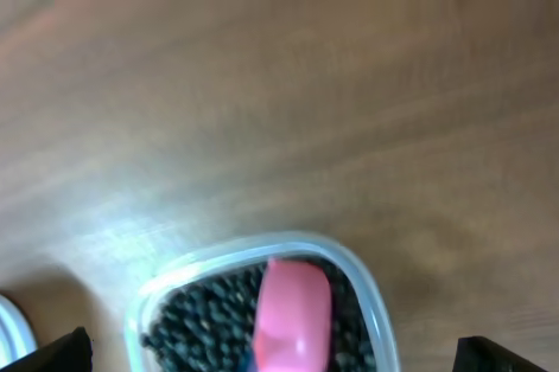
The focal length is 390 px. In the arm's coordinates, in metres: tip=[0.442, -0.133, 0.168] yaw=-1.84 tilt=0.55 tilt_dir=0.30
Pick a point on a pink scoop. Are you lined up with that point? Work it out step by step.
Pink scoop: pixel (291, 332)
Spot straight below the gripper: (345, 285)
Error right in the image ≈ -0.029 m
Error up in the image ≈ -0.027 m
Image right, in the arm's axes = (cos(yaw), sin(yaw)) = (cos(-1.84), sin(-1.84)) = (-0.266, -0.964)
Image up, in the arm's axes = (-sin(yaw), cos(yaw)) = (0.964, -0.266)
Move = error right * image right + error up * image up = -0.029 * (-0.266, -0.964) + (-0.027) * (0.964, -0.266) = (-0.018, 0.035) m
Target = tip + move = (0.442, -0.133) + (-0.018, 0.035) = (0.424, -0.098) m
Length of the move = sqrt((-0.018)^2 + 0.035^2) = 0.039 m
Lined up (within 0.02 m)? 0.039 >= 0.02, so no
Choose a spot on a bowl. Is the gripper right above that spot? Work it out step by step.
Bowl: pixel (178, 270)
Spot straight below the gripper: (345, 285)
Error right in the image ≈ -0.105 m
Error up in the image ≈ 0.002 m
Image right, in the arm's axes = (cos(yaw), sin(yaw)) = (cos(-1.84), sin(-1.84)) = (-0.266, -0.964)
Image up, in the arm's axes = (-sin(yaw), cos(yaw)) = (0.964, -0.266)
Move = error right * image right + error up * image up = -0.105 * (-0.266, -0.964) + 0.002 * (0.964, -0.266) = (0.030, 0.101) m
Target = tip + move = (0.442, -0.133) + (0.030, 0.101) = (0.472, -0.032) m
Length of the move = sqrt(0.030^2 + 0.101^2) = 0.105 m
Lined up (within 0.02 m)? 0.105 >= 0.02, so no
